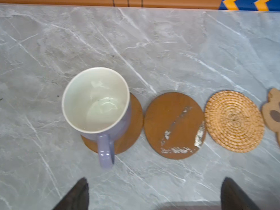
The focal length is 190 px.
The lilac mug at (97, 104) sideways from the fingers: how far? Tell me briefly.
It's 9.7 cm to the left.
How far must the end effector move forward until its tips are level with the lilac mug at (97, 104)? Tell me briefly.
21.6 cm more.
